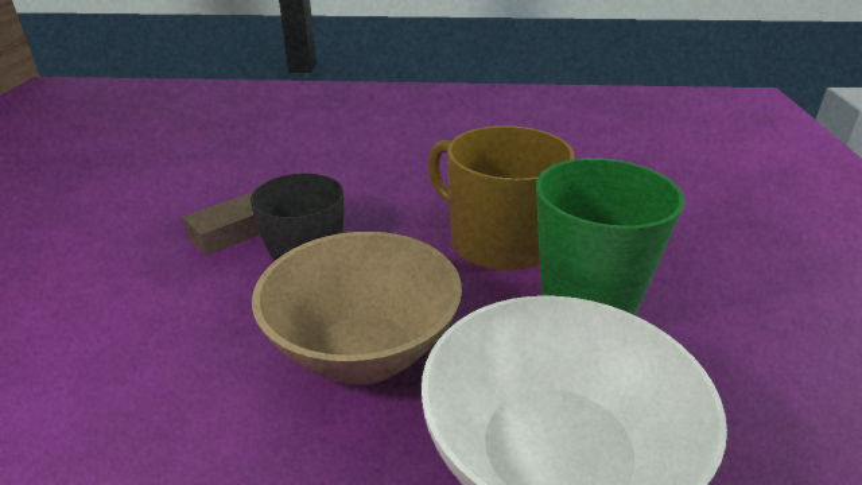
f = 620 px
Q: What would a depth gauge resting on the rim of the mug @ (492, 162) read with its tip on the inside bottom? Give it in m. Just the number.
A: 0.079
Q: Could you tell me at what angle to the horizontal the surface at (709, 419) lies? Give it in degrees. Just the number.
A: 76
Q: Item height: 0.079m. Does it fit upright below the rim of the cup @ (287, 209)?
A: nope
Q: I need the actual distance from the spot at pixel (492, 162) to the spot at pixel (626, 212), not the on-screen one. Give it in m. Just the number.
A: 0.139
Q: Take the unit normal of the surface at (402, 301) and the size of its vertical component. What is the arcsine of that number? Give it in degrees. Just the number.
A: 36
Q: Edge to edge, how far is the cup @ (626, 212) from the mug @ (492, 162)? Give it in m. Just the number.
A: 0.015
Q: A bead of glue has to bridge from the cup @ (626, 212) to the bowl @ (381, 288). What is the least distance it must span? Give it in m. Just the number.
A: 0.058
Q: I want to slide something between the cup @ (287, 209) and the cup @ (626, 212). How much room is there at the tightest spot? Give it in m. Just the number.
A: 0.153
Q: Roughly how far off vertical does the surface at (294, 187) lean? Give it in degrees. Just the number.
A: 3
